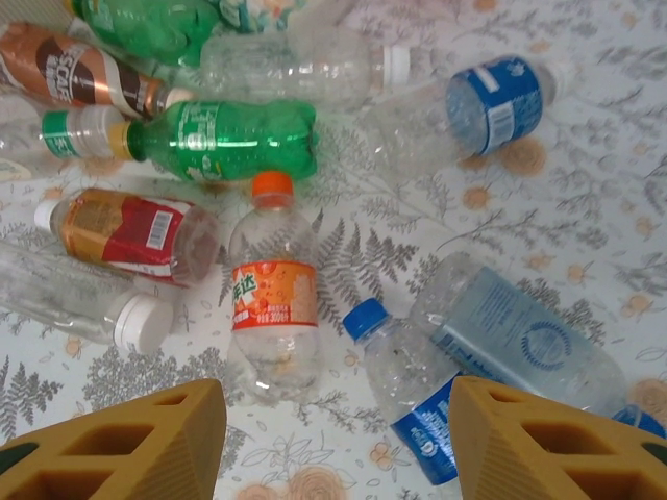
<question>So that the arms' paths don't cross, which object should the right-hand arm in the image handle, the white cap near (142, 328) or the blue-capped bottle near (411, 374)?</question>
<answer>the blue-capped bottle</answer>
<question>Which way should the gripper drift, right or left, to bump into the white cap near (142, 328)?</question>
<answer>left</answer>
